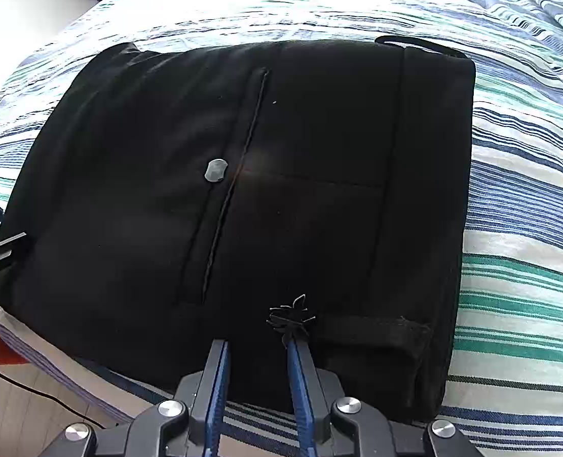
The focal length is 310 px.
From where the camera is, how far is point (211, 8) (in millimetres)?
413

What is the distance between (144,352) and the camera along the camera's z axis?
128 millimetres

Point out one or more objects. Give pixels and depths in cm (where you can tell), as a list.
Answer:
- drawstring knot (290, 316): 11.7 cm
- cable (39, 393)

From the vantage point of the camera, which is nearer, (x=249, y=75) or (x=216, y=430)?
(x=216, y=430)

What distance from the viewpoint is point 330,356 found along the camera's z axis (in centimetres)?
11.1

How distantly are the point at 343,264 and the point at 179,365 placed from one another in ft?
0.273

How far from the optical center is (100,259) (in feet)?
0.472

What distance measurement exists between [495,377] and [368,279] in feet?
0.251

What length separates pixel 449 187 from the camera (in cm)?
11.5

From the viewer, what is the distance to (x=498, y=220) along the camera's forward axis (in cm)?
14.0

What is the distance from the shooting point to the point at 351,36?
0.293 metres

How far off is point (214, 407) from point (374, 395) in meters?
0.064

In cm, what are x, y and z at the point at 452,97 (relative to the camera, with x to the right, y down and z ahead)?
(8.1, -6.4, 12.3)

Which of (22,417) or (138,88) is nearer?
(138,88)

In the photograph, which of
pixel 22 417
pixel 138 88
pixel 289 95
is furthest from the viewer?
pixel 22 417

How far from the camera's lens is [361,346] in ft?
0.352

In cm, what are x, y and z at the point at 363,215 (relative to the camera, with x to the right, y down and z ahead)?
(3.2, -0.5, 12.0)

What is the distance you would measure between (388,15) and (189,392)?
449 mm
